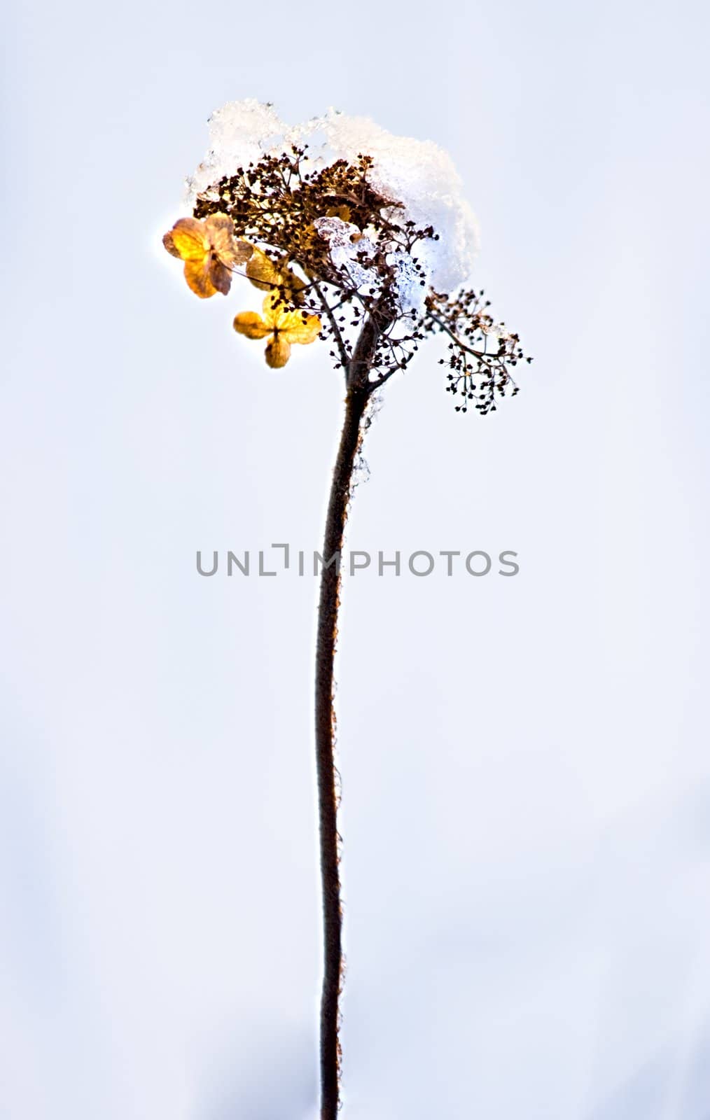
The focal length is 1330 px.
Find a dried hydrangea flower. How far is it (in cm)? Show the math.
Pixel: (207, 252)
Edges: (185, 218), (229, 289)
Size in pixels = √((229 − 185)² + (289 − 218)²) = 84 px
Actual size ≈ 2.6 cm
Distance from the camera = focal length × actual size ÷ size in pixels = 1330 × 2.6 ÷ 84 = 41.2 cm
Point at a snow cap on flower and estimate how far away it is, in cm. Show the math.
Pixel: (386, 173)
Edges: (212, 115), (476, 225)
Size in pixels = √((476 − 212)² + (225 − 115)²) = 286 px
Actual size ≈ 9.2 cm
Distance from the camera = focal length × actual size ÷ size in pixels = 1330 × 9.2 ÷ 286 = 42.8 cm
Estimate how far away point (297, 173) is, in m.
0.424
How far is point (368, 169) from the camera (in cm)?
42.5
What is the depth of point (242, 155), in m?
0.434
